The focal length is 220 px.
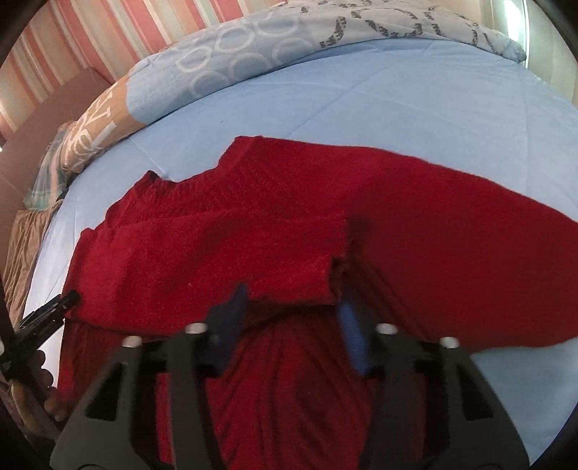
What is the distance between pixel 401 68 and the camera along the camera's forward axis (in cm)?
26.3

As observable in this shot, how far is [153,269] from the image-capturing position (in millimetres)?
156

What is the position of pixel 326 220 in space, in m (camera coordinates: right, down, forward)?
(0.023, -0.007, 0.138)

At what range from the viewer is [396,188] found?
141mm

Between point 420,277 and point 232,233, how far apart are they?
0.409 feet

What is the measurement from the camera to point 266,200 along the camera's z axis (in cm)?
16.8

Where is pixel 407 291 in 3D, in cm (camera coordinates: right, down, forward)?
(6.4, 3.3, 10.6)

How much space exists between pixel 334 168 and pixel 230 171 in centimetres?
9.5

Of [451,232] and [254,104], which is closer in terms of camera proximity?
[451,232]

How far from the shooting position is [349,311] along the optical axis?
91 millimetres

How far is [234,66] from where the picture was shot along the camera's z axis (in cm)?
37.1

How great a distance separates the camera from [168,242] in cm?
16.5

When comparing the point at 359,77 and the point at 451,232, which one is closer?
the point at 451,232

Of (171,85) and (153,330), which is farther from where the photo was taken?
(171,85)

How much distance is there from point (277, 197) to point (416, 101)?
214mm

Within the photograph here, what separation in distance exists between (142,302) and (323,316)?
0.139 m

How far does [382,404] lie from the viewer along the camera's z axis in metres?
0.044

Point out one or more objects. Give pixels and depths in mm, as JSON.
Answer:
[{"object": "patterned duvet", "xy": [253, 54], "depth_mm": 353}]
